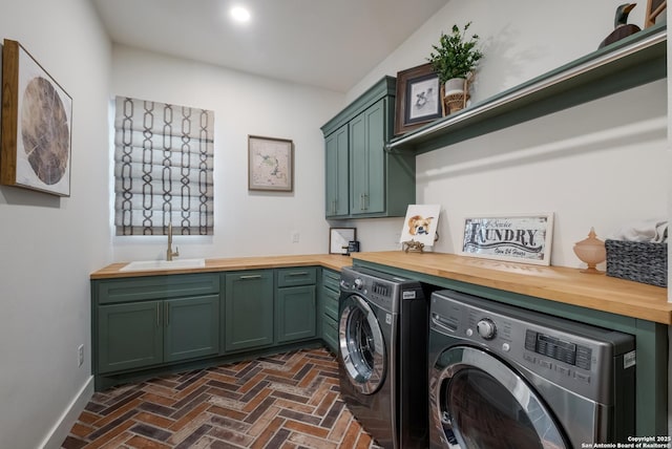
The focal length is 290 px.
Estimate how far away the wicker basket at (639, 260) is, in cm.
110.2
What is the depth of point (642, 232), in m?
1.153
